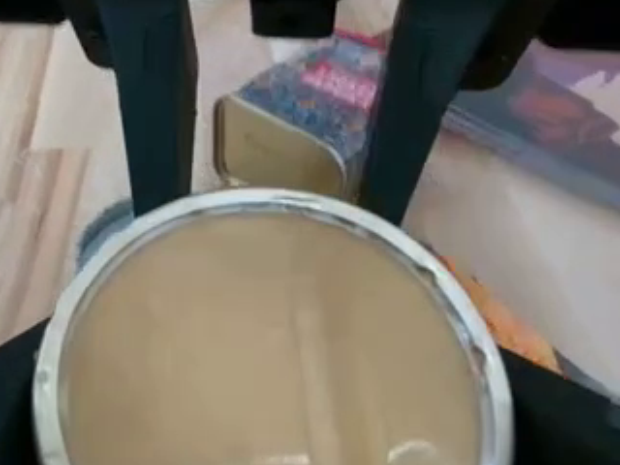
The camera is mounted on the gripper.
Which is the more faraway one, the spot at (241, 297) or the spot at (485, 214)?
The spot at (485, 214).
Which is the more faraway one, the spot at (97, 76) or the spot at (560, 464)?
The spot at (97, 76).
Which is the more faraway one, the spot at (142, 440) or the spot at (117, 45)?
The spot at (117, 45).
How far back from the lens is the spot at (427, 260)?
9.0 cm.
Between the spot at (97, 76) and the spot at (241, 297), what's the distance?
29.1 cm.
